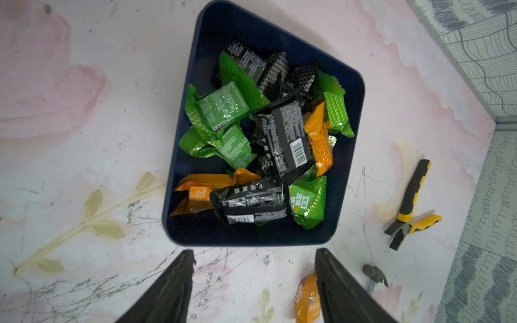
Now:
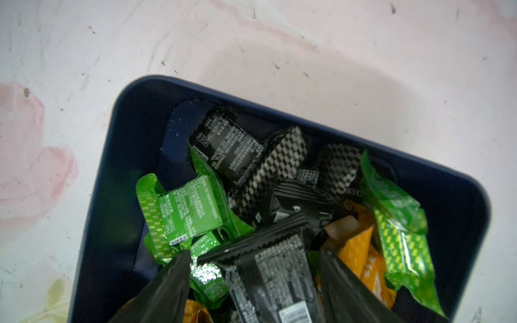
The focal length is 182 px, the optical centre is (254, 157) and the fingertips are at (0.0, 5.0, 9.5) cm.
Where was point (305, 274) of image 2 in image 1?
[300, 121]
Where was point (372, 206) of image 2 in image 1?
[322, 90]
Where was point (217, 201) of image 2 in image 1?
[244, 96]
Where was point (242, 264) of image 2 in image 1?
[274, 112]
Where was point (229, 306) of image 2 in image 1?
[256, 162]
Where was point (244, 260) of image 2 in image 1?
[275, 110]
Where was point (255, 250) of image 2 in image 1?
[280, 105]
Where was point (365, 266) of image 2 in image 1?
[321, 128]
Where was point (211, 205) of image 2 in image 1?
[240, 99]
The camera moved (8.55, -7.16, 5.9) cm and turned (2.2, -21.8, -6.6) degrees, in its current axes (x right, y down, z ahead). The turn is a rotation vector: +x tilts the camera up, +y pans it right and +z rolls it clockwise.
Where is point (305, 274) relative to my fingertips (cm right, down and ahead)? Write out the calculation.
In image 1: (300, 121)
Lens distortion: small, but non-square pixels can throw off triangulation
Depth by eye ≈ 9.0 cm
Right of the camera ≈ 2.5 cm
Down from the camera ≈ 5.4 cm
Offset = (right, down, depth) − fingertips = (2.5, 5.4, 9.0) − (0.0, 5.0, 9.5) = (2.5, 0.4, -0.5) cm
Between the fingers? maybe
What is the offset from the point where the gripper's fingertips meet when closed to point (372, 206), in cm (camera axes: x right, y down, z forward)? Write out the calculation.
In image 1: (322, 90)
Lens distortion: small, but non-square pixels can throw off triangulation
Depth by eye ≈ 9.6 cm
Right of the camera ≈ 6.2 cm
Down from the camera ≈ 2.4 cm
Offset = (right, down, depth) − fingertips = (6.2, 2.4, 9.6) − (0.0, 5.0, 9.5) = (6.2, -2.6, 0.1) cm
Between the fingers? no
